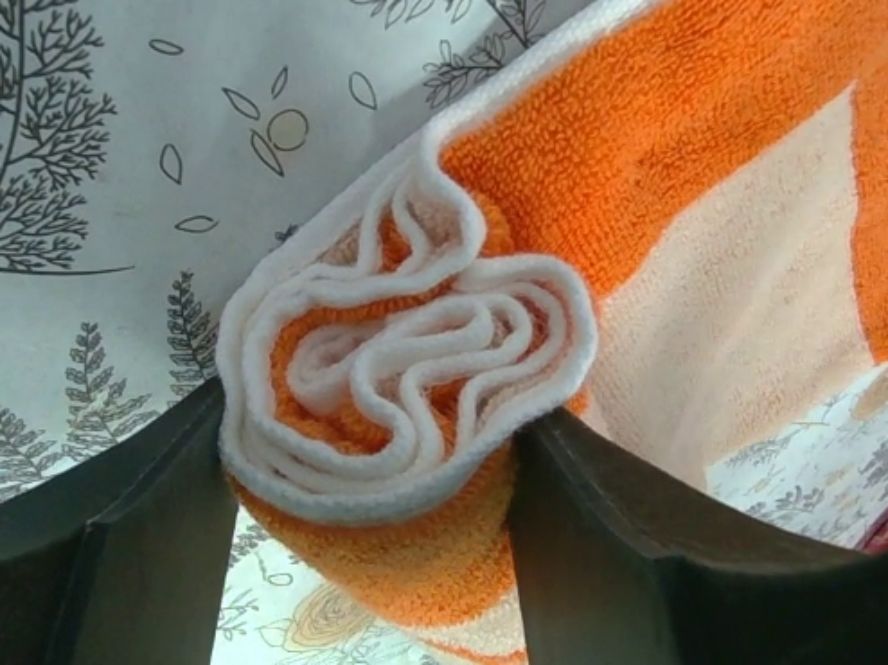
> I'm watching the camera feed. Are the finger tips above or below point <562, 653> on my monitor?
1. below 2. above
2. above
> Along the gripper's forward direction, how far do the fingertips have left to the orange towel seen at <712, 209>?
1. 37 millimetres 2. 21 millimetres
1. 37 millimetres
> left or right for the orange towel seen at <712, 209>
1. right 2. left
1. right
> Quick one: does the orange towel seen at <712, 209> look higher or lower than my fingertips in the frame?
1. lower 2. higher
2. higher
